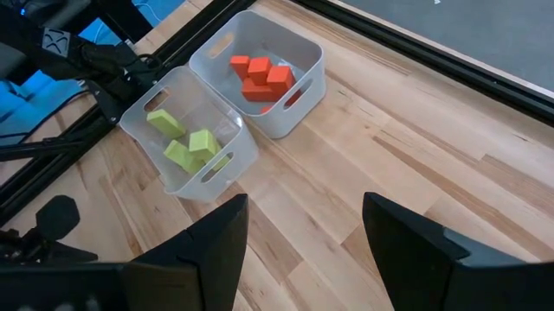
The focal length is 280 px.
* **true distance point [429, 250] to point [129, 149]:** 57 cm
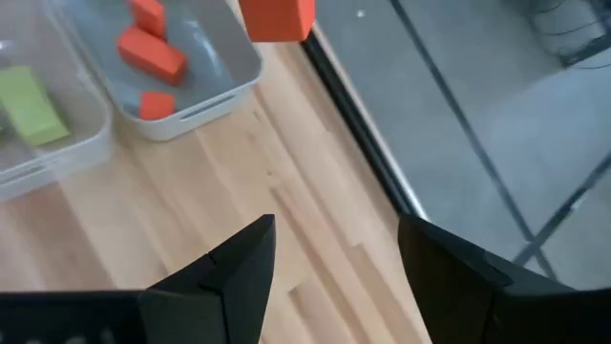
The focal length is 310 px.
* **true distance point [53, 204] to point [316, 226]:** 27 cm
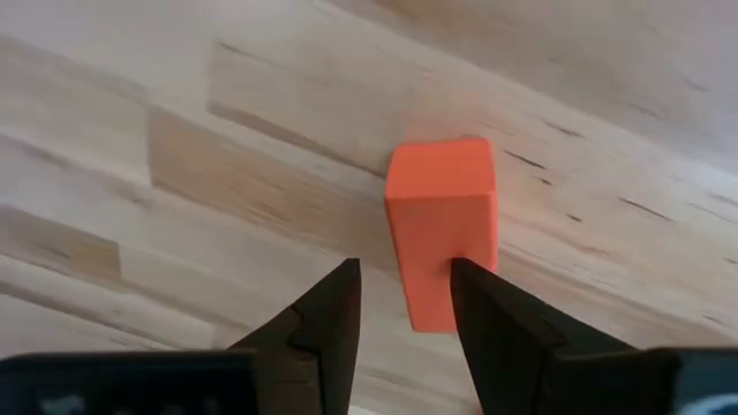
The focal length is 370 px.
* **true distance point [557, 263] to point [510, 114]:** 7 cm
